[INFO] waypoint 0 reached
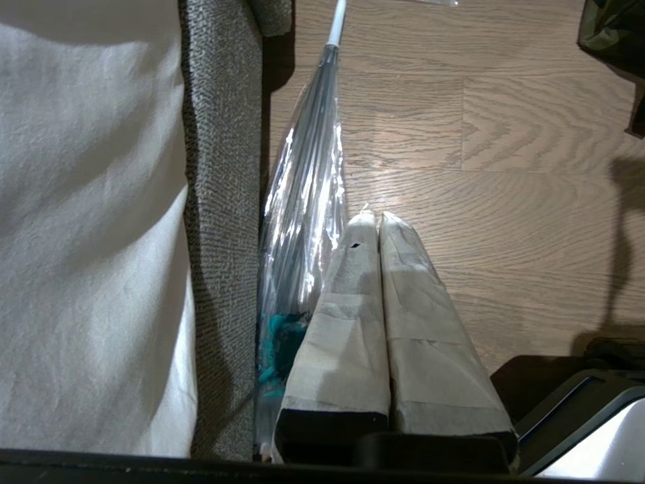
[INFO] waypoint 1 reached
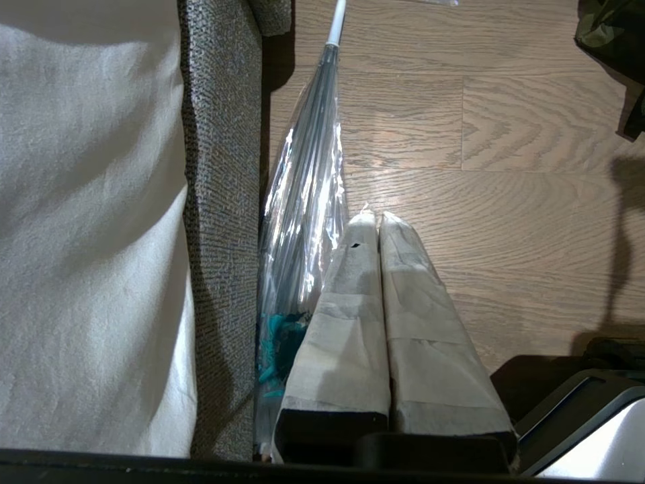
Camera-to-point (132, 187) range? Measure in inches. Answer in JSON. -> {"answer_in": 8.1}
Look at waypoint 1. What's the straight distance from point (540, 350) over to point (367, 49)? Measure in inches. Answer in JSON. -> {"answer_in": 18.7}
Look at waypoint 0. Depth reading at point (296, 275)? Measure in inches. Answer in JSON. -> {"answer_in": 21.0}
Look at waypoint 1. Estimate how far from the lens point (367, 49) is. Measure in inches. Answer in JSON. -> {"answer_in": 23.8}
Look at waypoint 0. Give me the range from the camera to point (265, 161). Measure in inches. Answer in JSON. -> {"answer_in": 24.0}
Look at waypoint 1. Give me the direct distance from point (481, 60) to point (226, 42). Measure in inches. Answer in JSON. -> {"answer_in": 15.7}
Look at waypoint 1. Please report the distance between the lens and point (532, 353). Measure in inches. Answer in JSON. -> {"answer_in": 22.7}
